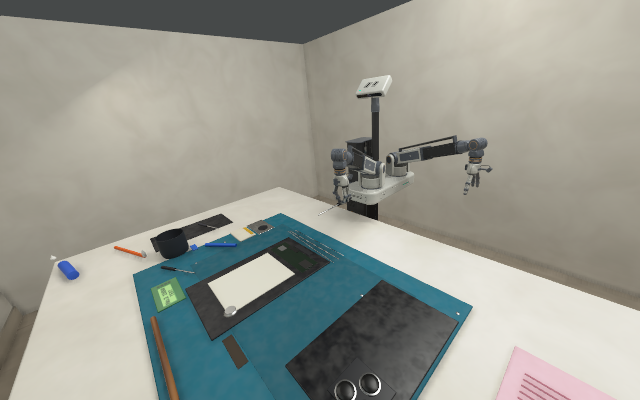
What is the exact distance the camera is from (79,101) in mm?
2081

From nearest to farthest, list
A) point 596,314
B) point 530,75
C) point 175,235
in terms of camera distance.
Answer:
1. point 596,314
2. point 175,235
3. point 530,75

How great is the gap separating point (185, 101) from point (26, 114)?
1200 mm

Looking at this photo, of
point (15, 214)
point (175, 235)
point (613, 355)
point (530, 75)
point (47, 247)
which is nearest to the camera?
point (613, 355)

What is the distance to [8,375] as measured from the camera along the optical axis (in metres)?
1.63

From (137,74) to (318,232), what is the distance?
7.849ft

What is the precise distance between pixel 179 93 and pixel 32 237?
186.6 cm

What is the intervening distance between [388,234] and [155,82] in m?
2.70

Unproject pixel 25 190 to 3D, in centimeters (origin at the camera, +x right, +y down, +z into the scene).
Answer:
(-249.8, -8.1, 199.1)

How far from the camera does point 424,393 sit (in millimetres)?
695

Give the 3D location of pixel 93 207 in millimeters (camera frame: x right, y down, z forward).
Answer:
(-2219, 73, 2300)

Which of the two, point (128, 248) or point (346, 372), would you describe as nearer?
point (346, 372)

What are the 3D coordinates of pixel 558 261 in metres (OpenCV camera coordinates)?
(2.047, 0.528, 2.015)

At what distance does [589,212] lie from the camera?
70.19 inches

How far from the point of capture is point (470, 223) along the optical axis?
245.6 centimetres

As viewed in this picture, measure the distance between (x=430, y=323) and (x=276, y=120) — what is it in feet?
10.38

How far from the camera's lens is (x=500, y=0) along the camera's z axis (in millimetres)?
1776

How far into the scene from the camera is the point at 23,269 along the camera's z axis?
2.09m

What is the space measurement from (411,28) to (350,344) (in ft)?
8.98

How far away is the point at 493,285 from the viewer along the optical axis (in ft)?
3.44

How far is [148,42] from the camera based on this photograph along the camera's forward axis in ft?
7.53

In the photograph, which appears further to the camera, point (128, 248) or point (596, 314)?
point (128, 248)

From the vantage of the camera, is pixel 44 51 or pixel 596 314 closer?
pixel 596 314
